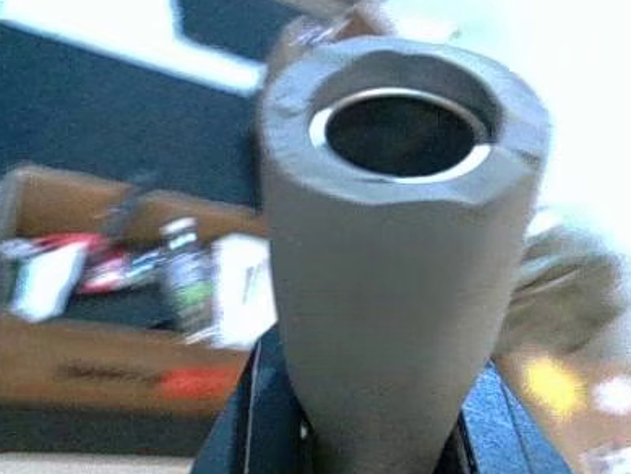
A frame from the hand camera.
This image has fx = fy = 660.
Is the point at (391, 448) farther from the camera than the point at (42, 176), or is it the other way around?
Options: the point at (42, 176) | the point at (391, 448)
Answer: the point at (42, 176)
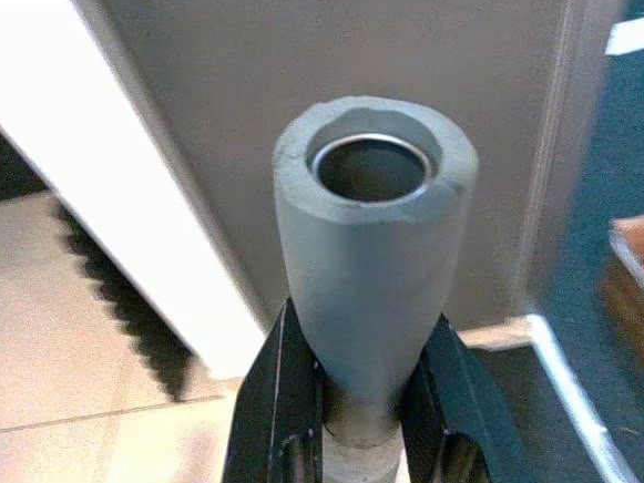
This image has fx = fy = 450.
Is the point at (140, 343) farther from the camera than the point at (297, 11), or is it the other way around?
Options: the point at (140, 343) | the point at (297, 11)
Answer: the point at (140, 343)
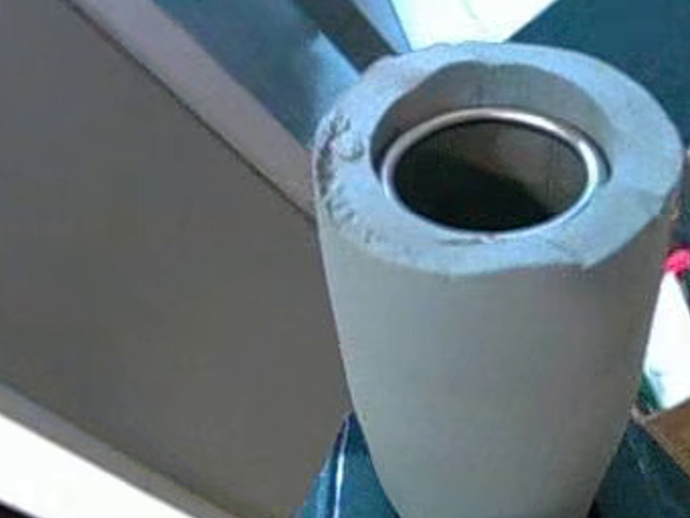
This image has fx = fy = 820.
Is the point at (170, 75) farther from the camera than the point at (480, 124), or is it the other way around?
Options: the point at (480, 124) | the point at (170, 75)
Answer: the point at (170, 75)
